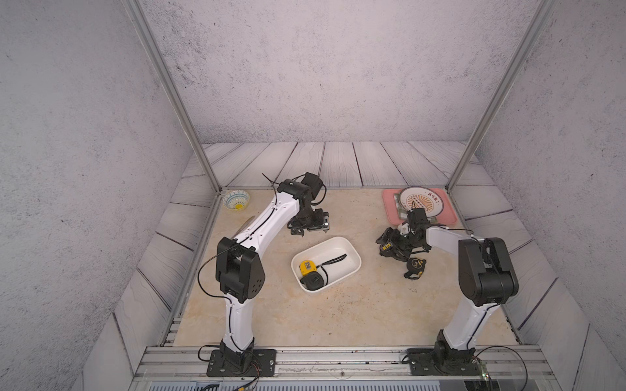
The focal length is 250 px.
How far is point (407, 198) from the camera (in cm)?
117.0
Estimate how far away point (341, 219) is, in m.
1.118
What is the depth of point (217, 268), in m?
0.535
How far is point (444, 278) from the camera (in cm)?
93.5
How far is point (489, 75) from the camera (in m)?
0.877
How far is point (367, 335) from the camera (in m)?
0.808
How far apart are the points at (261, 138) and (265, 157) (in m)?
0.093
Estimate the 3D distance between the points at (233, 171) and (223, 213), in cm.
21.8
